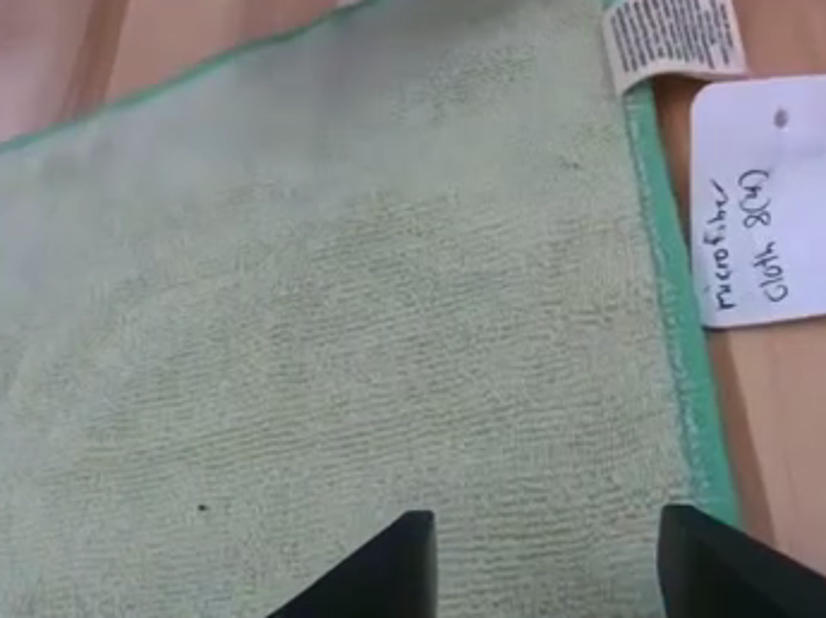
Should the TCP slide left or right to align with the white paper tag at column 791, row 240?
For the white paper tag at column 791, row 240, it's right.

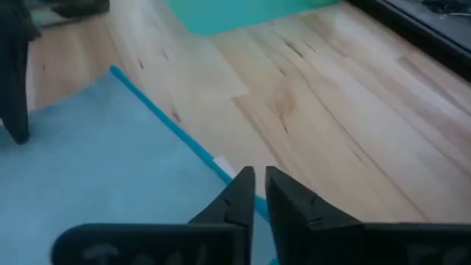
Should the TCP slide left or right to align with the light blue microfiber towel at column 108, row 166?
For the light blue microfiber towel at column 108, row 166, it's left.

